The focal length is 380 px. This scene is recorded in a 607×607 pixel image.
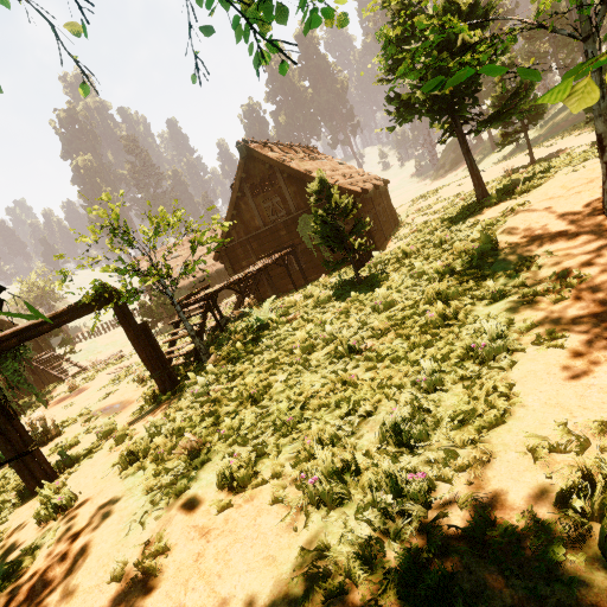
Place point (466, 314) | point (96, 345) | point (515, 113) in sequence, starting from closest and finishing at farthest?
1. point (466, 314)
2. point (515, 113)
3. point (96, 345)

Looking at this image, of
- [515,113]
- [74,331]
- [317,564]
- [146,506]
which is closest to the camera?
[317,564]

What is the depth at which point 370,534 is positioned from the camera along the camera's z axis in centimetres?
341

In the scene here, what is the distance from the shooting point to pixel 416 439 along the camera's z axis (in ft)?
14.6

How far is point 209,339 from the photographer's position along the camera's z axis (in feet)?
46.1

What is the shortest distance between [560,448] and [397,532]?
5.83 ft

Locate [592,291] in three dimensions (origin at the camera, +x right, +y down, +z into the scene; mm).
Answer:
(4680, -179, 6253)

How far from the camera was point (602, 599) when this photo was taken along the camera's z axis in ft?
7.73

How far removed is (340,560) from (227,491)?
236 centimetres

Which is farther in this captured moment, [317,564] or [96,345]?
[96,345]

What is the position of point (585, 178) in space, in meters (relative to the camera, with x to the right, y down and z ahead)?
(7.20, -3.16, 10.10)

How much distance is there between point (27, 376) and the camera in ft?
82.4

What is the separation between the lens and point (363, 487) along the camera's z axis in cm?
409

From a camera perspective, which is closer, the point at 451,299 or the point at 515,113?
the point at 451,299

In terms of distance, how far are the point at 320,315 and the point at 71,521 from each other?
6.87 meters

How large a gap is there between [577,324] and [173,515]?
254 inches

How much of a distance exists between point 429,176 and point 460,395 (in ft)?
280

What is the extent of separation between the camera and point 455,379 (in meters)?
5.57

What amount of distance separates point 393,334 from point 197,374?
550 centimetres

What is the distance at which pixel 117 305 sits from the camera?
10454 millimetres

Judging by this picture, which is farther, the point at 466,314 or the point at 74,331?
the point at 74,331

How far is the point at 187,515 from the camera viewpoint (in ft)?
16.1

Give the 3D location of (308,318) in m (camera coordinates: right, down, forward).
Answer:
(0.15, 0.47, 11.06)
